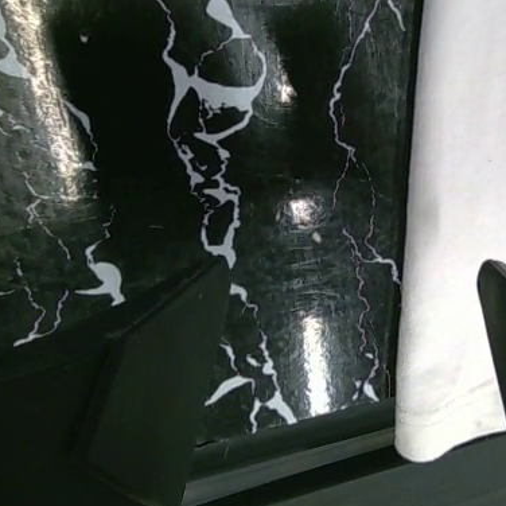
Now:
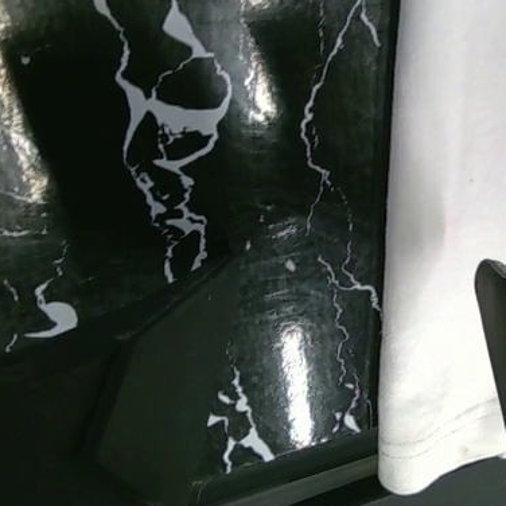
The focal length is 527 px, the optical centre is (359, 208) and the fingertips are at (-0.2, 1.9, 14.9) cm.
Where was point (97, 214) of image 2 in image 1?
[142, 182]
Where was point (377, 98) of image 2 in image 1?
[401, 80]
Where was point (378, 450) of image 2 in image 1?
[395, 417]
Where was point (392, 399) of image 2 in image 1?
[409, 368]
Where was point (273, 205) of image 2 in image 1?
[302, 178]
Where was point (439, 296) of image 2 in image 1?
[456, 272]
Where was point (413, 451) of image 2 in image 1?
[429, 420]
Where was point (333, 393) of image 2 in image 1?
[353, 362]
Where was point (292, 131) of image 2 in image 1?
[321, 109]
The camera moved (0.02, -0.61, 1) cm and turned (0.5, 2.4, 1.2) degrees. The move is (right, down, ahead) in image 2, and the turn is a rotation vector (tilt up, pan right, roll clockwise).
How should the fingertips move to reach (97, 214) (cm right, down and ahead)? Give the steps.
In image 1: (142, 182)
Lens distortion: small
Without the rotation = (142, 182) rotated by (-0.5, -2.4, -1.2) degrees = (115, 191)
Parallax in y = 191 - 214 = -23 px
Pixels from centre = 191 - 208 = -17 px
Depth = (focal length * move down - pixels from centre * move ahead) / parallax = (527 * (-0.61) - (-17) * 1) / (-23) = (-321.47 - (-17)) / (-23) = -304.47 / (-23) = 13.2 cm
Right of the camera = (x - centre x) * depth / focal length = (97 - 359) * 13.2 / 527 = -6.6 cm
Down from the camera = (y - centre y) * depth / focal length = (214 - 208) * 13.2 / 527 = 0.2 cm
Offset = (right, down, depth) - fingertips = (-6.6, 0.2, 13.2) - (-0.2, 1.9, 14.9) = (-6.4, -1.7, -1.7) cm
Would closing now pinch that exact spot? no
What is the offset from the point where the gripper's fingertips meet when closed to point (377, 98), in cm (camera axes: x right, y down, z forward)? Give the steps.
In image 1: (401, 80)
Lens distortion: small
Without the rotation = (401, 80) rotated by (-0.5, -2.4, -1.2) degrees = (376, 85)
Parallax in y = 85 - 98 = -13 px
Pixels from centre = 85 - 208 = -123 px
Depth = (focal length * move down - pixels from centre * move ahead) / parallax = (527 * (-0.61) - (-123) * 1) / (-13) = (-321.47 - (-123)) / (-13) = -198.47 / (-13) = 15.3 cm
Right of the camera = (x - centre x) * depth / focal length = (377 - 359) * 15.3 / 527 = 0.5 cm
Down from the camera = (y - centre y) * depth / focal length = (98 - 208) * 15.3 / 527 = -3.2 cm
Offset = (right, down, depth) - fingertips = (0.5, -3.2, 15.3) - (-0.2, 1.9, 14.9) = (0.7, -5.1, 0.4) cm
Would closing now pinch that exact spot? no
